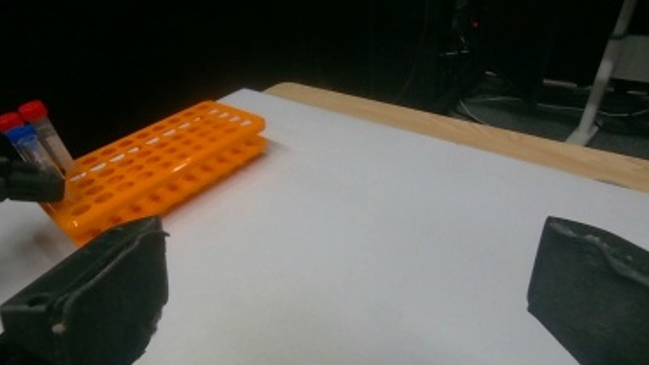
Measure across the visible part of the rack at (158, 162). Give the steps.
Actual size ≈ 23.9 cm
Opposite edges: (51, 218), (263, 120)
Size in pixels = √((263 − 51)² + (218 − 120)²) = 234 px
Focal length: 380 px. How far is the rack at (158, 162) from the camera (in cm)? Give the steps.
Depth = focal length × actual size / size in pixels = 380 × 23.9 / 234 = 38.8 cm
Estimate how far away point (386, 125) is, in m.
0.537
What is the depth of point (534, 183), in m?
0.373
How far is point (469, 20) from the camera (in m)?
1.852
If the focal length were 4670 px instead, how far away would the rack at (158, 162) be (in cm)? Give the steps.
Depth = focal length × actual size / size in pixels = 4670 × 23.9 / 234 = 477.0 cm
